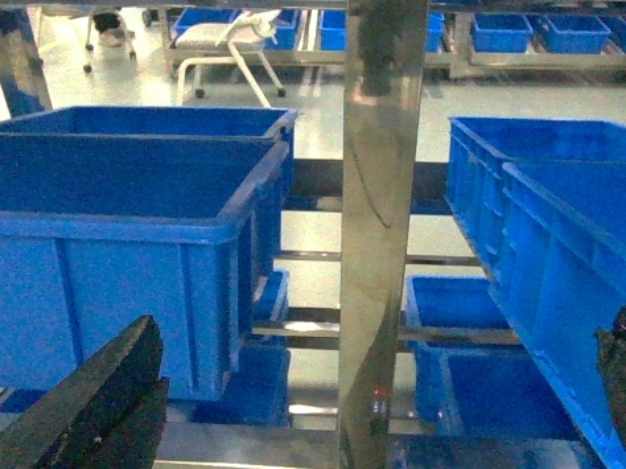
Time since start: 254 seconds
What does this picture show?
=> Blue plastic bins sit on metal shelving with a shiny upright post in the middle, and a pale floor is visible behind it.
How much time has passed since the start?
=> 254 seconds
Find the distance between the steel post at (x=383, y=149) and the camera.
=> 274 millimetres from the camera.
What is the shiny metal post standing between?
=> It stands between blue bins on the left and blue bins on the right.
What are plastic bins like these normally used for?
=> Storing and carrying things
